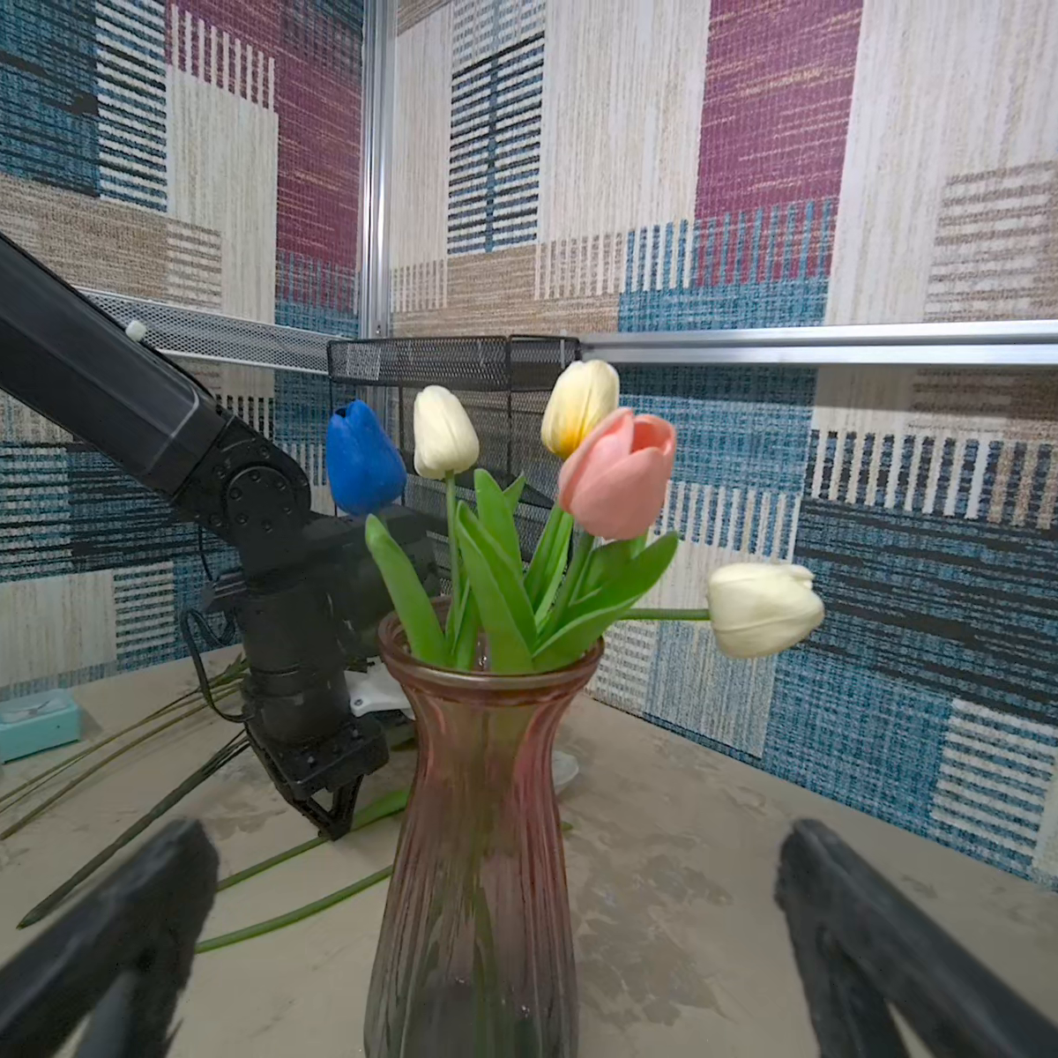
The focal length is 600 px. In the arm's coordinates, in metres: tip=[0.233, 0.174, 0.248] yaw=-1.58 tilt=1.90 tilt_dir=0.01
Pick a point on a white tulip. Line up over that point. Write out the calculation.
White tulip: pixel (765, 607)
Going straight down, the gripper lands: below the picture
Offset right in the picture ~ 0.115 m
Offset up in the picture ~ 0.150 m
Picture right, in the arm's axes = (cos(yaw), sin(yaw)) = (cos(-1.58), sin(-1.58)) = (-0.009, -1.000)
Picture up, in the arm's axes = (-sin(yaw), cos(yaw)) = (1.000, -0.009)
Move = offset right * picture right + offset up * picture up = 0.115 * (-0.009, -1.000) + 0.150 * (1.000, -0.009) = (0.149, -0.116) m
Target = tip + move = (0.233, 0.174) + (0.149, -0.116) = (0.382, 0.058) m
Length of the move = sqrt(0.149**2 + (-0.116)**2) = 0.189 m
Lined up to begin with (within 0.02 m)? 0.189 >= 0.02, so no
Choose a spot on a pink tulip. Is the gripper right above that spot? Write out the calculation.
Pink tulip: pixel (613, 479)
Going straight down, the gripper lands: below the picture
Offset right in the picture ~ 0.034 m
Offset up in the picture ~ 0.091 m
Picture right, in the arm's axes = (cos(yaw), sin(yaw)) = (cos(-1.58), sin(-1.58)) = (-0.009, -1.000)
Picture up, in the arm's axes = (-sin(yaw), cos(yaw)) = (1.000, -0.009)
Move = offset right * picture right + offset up * picture up = 0.034 * (-0.009, -1.000) + 0.091 * (1.000, -0.009) = (0.091, -0.035) m
Target = tip + move = (0.233, 0.174) + (0.091, -0.035) = (0.324, 0.139) m
Length of the move = sqrt(0.091**2 + (-0.035)**2) = 0.097 m
Lined up (within 0.02 m)? 0.097 >= 0.02, so no
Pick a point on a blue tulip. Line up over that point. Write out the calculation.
Blue tulip: pixel (354, 479)
Going straight down, the gripper lands: below the picture
Offset right in the picture ~ -0.061 m
Offset up in the picture ~ 0.172 m
Picture right, in the arm's axes = (cos(yaw), sin(yaw)) = (cos(-1.58), sin(-1.58)) = (-0.009, -1.000)
Picture up, in the arm's axes = (-sin(yaw), cos(yaw)) = (1.000, -0.009)
Move = offset right * picture right + offset up * picture up = -0.061 * (-0.009, -1.000) + 0.172 * (1.000, -0.009) = (0.173, 0.059) m
Target = tip + move = (0.233, 0.174) + (0.173, 0.059) = (0.406, 0.233) m
Length of the move = sqrt(0.173**2 + 0.059**2) = 0.183 m
Lined up to begin with (within 0.02 m)? 0.183 >= 0.02, so no
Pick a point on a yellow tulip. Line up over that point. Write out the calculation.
Yellow tulip: pixel (589, 387)
Going straight down, the gripper lands: below the picture
Offset right in the picture ~ 0.040 m
Offset up in the picture ~ 0.186 m
Picture right, in the arm's axes = (cos(yaw), sin(yaw)) = (cos(-1.58), sin(-1.58)) = (-0.009, -1.000)
Picture up, in the arm's axes = (-sin(yaw), cos(yaw)) = (1.000, -0.009)
Move = offset right * picture right + offset up * picture up = 0.040 * (-0.009, -1.000) + 0.186 * (1.000, -0.009) = (0.186, -0.042) m
Target = tip + move = (0.233, 0.174) + (0.186, -0.042) = (0.419, 0.132) m
Length of the move = sqrt(0.186**2 + (-0.042)**2) = 0.191 m
Lined up to begin with (within 0.02 m)? 0.191 >= 0.02, so no
